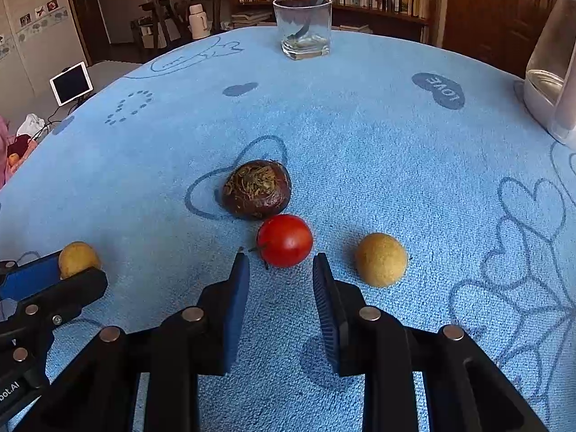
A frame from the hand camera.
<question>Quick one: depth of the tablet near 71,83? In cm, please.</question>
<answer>~106.4 cm</answer>
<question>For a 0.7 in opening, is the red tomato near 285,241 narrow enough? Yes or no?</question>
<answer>no</answer>
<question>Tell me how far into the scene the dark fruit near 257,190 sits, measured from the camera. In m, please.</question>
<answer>~0.156 m</answer>
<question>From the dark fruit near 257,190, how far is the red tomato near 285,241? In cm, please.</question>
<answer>~3.7 cm</answer>
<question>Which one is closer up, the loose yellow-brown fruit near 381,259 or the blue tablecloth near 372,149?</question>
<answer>the loose yellow-brown fruit</answer>
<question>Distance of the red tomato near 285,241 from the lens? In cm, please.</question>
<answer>~13.4 cm</answer>
